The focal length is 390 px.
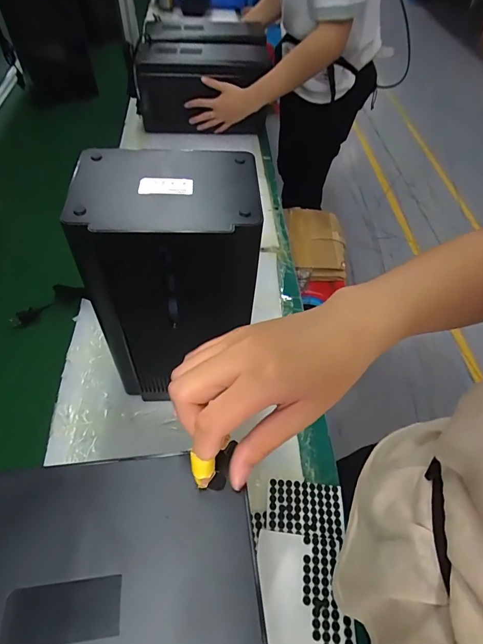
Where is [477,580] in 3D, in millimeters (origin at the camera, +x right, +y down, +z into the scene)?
(161, 176, 269)

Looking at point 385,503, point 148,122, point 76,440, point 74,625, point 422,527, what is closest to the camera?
point 74,625

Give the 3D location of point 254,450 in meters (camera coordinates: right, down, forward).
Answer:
(0.007, 0.073, 0.224)

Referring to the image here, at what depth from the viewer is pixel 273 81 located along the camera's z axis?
105.0 centimetres

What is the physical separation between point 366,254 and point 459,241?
5.321 ft

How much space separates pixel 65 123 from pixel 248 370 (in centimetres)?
151.7

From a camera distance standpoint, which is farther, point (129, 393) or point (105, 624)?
point (129, 393)

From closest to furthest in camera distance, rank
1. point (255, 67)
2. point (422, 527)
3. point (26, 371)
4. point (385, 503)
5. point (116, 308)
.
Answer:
point (422, 527), point (385, 503), point (116, 308), point (26, 371), point (255, 67)

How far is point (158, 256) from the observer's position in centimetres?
38.3

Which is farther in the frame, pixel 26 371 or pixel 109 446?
pixel 26 371

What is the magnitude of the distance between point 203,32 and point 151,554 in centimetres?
135.9

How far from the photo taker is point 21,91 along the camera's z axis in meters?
1.252

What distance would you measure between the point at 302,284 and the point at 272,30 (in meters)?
1.728

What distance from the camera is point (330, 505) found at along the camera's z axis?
21.98 inches

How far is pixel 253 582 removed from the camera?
0.661 ft

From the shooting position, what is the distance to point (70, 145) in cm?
142.9

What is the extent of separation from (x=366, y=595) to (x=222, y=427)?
31.2cm

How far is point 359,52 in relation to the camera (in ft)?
3.388

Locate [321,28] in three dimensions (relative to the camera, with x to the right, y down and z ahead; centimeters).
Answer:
(17.8, -65.9, 87.4)

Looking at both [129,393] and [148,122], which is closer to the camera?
[129,393]

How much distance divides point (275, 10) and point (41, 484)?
7.994ft

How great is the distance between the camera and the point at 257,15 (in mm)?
2135

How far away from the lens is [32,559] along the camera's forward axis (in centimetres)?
20.2
